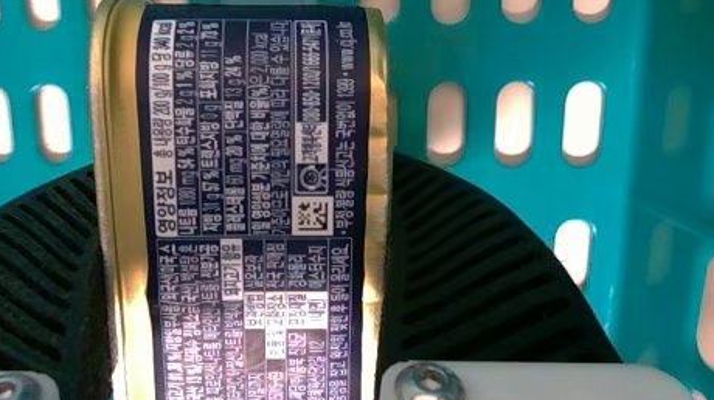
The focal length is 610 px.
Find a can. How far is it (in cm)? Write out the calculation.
Pixel: (255, 239)
Endpoints: (103, 237), (384, 252)
Apparent size = √((384 - 103)² + (252 - 237)²) = 281 px
Physical size ≈ 4.8 cm
Distance from the camera = focal length × physical size / apparent size = 610 × 4.8 / 281 = 10.4 cm
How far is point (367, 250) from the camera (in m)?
0.10
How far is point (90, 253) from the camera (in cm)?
10.2
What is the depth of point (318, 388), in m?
0.11
